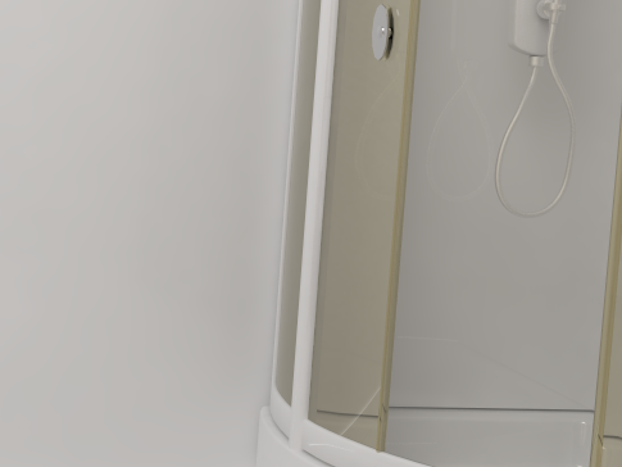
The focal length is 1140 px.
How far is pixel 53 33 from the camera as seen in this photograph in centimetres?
256

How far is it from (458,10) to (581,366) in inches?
38.0

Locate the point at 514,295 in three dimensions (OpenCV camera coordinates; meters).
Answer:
(0.51, 0.15, 2.95)

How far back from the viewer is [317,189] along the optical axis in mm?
2402

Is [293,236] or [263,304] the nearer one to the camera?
[293,236]

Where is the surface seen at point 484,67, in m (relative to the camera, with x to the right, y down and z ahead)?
(0.42, -0.41, 2.85)

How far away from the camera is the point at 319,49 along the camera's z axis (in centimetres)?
238

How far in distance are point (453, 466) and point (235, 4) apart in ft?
4.09

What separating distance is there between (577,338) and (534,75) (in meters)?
0.73

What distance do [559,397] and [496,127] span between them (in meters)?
0.71

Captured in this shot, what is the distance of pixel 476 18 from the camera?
9.29 feet

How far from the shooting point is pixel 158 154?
2.66m

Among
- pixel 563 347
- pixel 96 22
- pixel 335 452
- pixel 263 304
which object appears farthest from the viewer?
pixel 563 347

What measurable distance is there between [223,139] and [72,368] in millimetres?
653

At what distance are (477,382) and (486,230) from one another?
39 cm

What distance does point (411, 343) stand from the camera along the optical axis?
288 centimetres

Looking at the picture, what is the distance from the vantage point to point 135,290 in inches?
106

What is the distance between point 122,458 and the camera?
2730mm

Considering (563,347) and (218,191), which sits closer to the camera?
(218,191)

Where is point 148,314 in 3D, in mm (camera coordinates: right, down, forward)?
(-389, 195, 2705)

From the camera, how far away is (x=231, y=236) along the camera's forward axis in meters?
2.74

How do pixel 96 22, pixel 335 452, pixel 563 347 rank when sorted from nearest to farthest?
pixel 335 452 → pixel 96 22 → pixel 563 347
